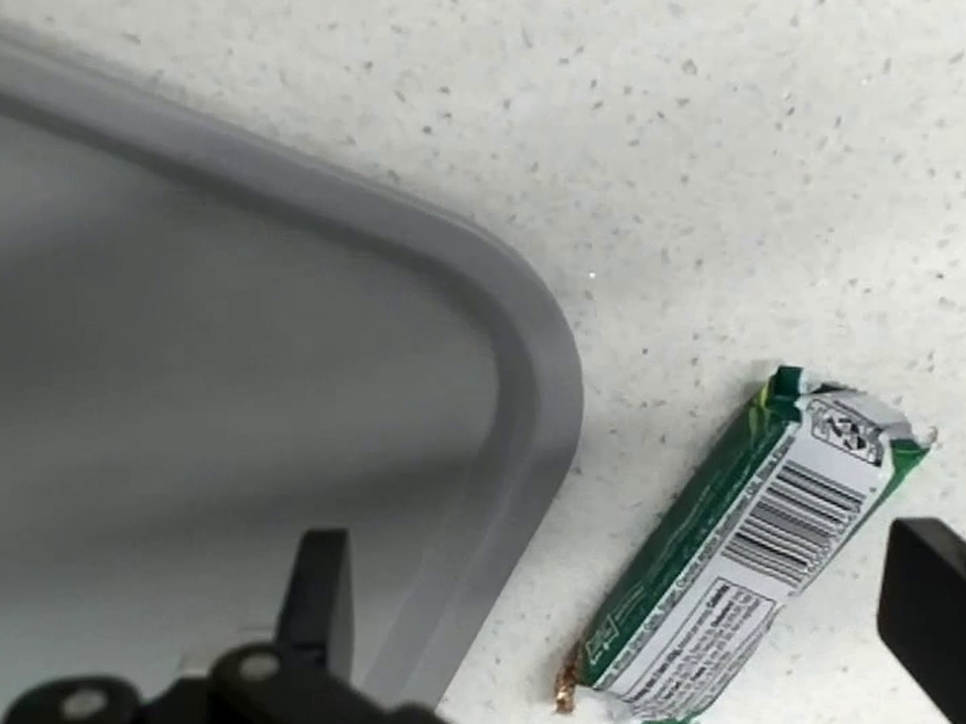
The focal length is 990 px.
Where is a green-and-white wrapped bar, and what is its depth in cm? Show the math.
Location: (735, 559)
Edge pixels: (605, 699), (865, 394)
Apparent size = sqrt((865 - 605)^2 + (699 - 394)^2) = 401 px
Physical size ≈ 11.3 cm
Depth = focal length * physical size / apparent size = 990 * 11.3 / 401 = 27.9 cm
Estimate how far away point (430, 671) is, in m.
0.292
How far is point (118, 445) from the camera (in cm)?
27.0
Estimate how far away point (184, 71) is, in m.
0.223
